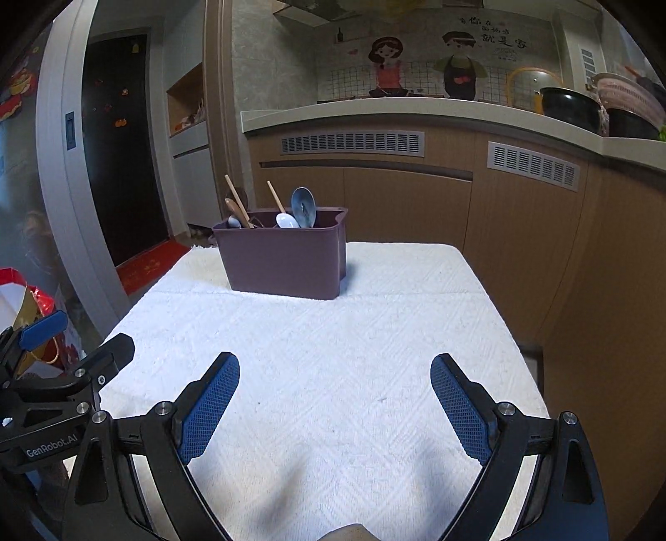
the point at x=419, y=472 depth	15 centimeters.
sensor-to-point at x=356, y=179 distance	85 centimeters.
the point at x=508, y=353 range from camera	25 centimeters.
more distant: the point at x=223, y=367 or the point at x=418, y=457	The point at x=418, y=457.
Euclidean distance the point at x=540, y=363 to the point at x=419, y=472	93 centimeters.
the point at x=418, y=457 / the point at x=356, y=179 distance	85 centimeters.
